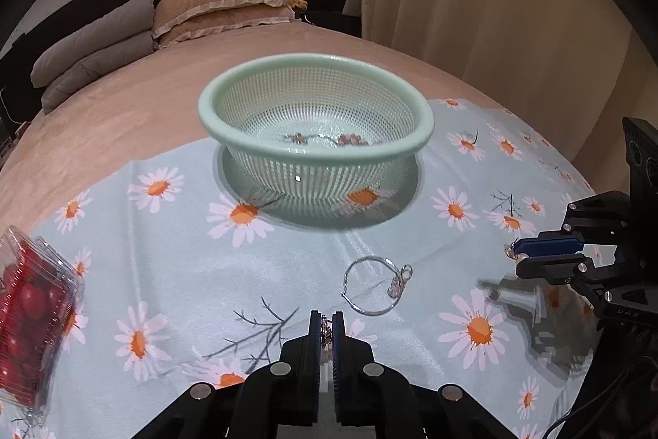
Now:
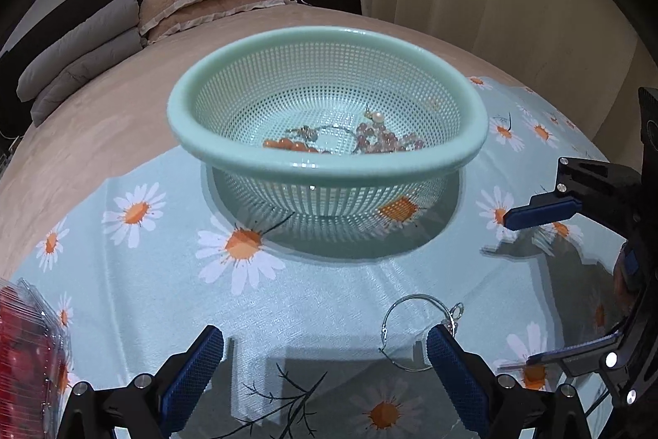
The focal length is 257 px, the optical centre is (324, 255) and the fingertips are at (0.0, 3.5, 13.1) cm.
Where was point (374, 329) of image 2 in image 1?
[337, 279]
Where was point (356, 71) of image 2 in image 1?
[341, 92]
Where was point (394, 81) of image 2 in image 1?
[371, 101]
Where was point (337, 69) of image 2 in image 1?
[326, 90]
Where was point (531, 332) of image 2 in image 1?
[475, 296]
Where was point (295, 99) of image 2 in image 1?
[292, 112]
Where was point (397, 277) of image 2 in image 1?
[358, 244]
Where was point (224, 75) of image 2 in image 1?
[240, 87]
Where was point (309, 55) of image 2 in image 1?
[306, 77]
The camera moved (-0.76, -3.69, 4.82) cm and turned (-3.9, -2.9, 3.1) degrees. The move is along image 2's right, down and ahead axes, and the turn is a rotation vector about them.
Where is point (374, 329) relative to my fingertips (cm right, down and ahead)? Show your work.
Match in image 1: (337, 279)
Lens distortion: small
Corrected for the turn = (337, 279) rotated by (3.9, 2.9, -3.1) degrees = (351, 260)
Disparity in y = 260 - 329 = -69 px
Pixels from centre = 260 - 255 = 5 px
Depth = (focal length · move down - pixels from centre · move ahead) / disparity = (257 · (-3.69) - 5 · 4.82) / (-69) = (-948.33 - 24.1) / (-69) = -972.43 / (-69) = 14.1 cm
Right of the camera ≈ 2.8 cm
Down from the camera ≈ 4.3 cm
Offset = (right, down, depth) - fingertips = (2.8, 4.3, 14.1) - (0.0, 3.5, 13.1) = (2.8, 0.8, 1.0) cm
Between the fingers? maybe
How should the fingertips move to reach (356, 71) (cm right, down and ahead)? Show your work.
Match in image 1: (341, 92)
Lens distortion: too large to triangulate
Depth by eye ≈ 20.3 cm
Right of the camera ≈ 3.1 cm
Down from the camera ≈ -18.0 cm
Offset = (right, down, depth) - fingertips = (3.1, -18.0, 20.3) - (0.0, 3.5, 13.1) = (3.1, -21.5, 7.2) cm
Between the fingers? no
